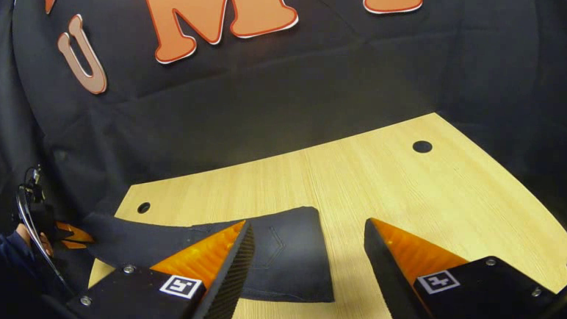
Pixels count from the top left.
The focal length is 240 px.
Input: Farther one, the spot at pixel [373, 202] or the spot at pixel [336, 86]?
Output: spot at pixel [336, 86]
Input: How far does the camera sit from the spot at pixel [150, 131], in centimeters? Number only.
Output: 65.9
Input: Estimate, in the real 3D scene, the distance from the spot at pixel [448, 1] to the spot at pixel [150, 131]. In centimeters, please. Number only.
Output: 97.5
Input: So which is further, the spot at pixel [164, 123] or the spot at pixel [448, 1]?
Output: spot at pixel [164, 123]
